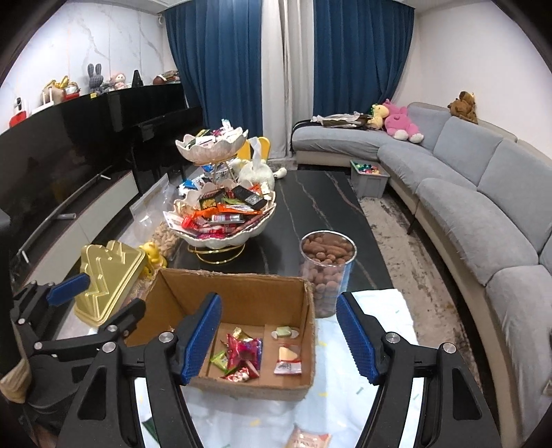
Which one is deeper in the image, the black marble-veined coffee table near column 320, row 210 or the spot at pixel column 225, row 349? black marble-veined coffee table near column 320, row 210
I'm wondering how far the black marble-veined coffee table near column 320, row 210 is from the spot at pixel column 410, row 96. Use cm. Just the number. 254.8
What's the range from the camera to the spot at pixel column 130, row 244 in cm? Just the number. 122.8
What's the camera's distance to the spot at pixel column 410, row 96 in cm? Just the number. 185.9
